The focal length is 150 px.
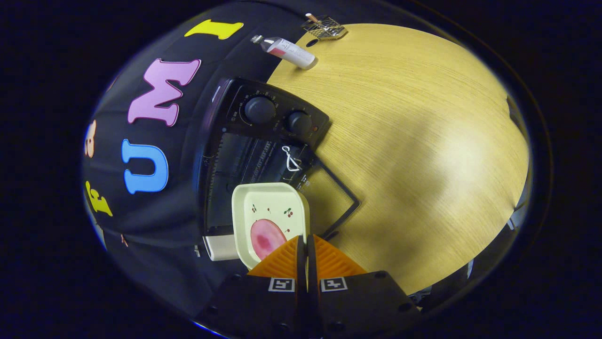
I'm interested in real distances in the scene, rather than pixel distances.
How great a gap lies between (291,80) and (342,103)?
0.732ft

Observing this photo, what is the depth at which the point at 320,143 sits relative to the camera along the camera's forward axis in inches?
11.57

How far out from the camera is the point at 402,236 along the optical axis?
178 mm

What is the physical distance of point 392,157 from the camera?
19.6cm

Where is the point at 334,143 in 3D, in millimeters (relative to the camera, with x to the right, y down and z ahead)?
(53, -66, 271)

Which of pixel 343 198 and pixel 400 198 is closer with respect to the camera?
pixel 400 198

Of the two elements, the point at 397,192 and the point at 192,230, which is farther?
the point at 192,230

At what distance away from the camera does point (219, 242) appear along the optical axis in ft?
1.522

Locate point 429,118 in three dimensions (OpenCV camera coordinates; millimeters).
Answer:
(173, -91, 149)

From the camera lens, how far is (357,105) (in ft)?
0.764

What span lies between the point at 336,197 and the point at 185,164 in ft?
2.363

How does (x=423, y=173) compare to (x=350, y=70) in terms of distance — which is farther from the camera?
(x=350, y=70)

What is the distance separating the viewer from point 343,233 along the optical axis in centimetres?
25.4

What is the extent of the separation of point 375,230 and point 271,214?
161mm

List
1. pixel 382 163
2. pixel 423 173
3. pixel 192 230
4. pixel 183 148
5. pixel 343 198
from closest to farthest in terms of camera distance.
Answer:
pixel 423 173 < pixel 382 163 < pixel 343 198 < pixel 183 148 < pixel 192 230

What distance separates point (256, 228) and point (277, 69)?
58.4 cm

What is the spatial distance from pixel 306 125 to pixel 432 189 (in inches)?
8.12

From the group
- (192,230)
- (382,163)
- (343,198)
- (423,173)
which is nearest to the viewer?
(423,173)

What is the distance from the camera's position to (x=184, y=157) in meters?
0.560

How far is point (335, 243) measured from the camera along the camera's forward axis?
0.264 meters

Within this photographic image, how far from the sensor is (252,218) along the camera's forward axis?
218 mm

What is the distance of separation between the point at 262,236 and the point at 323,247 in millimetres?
115

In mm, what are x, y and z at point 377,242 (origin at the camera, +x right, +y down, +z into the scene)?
(116, 122, 206)
